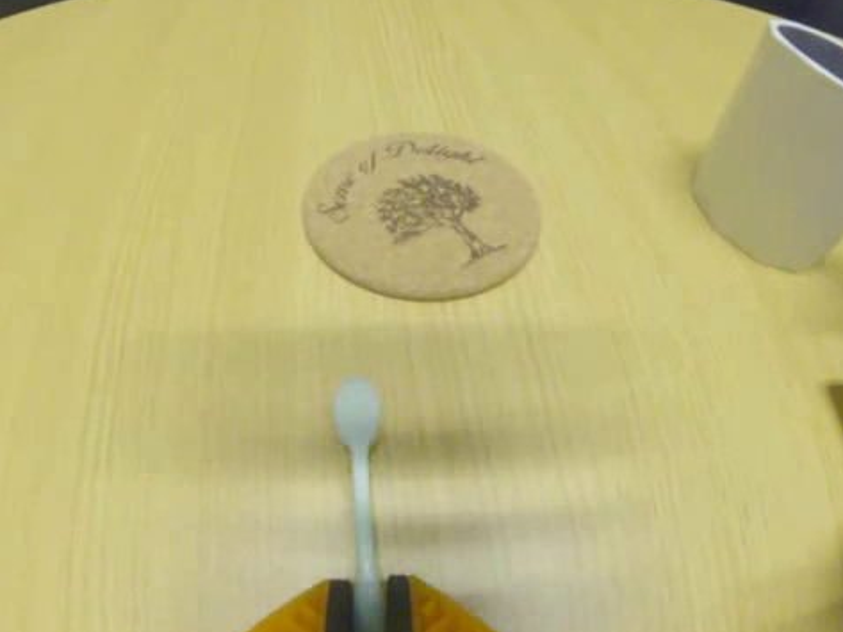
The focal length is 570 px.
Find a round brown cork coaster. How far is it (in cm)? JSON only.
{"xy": [419, 205], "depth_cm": 23.8}
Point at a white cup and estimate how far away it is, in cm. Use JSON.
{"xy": [824, 125], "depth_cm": 15.0}
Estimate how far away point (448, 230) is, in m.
0.230
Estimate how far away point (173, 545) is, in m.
0.170
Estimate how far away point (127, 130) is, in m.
0.286
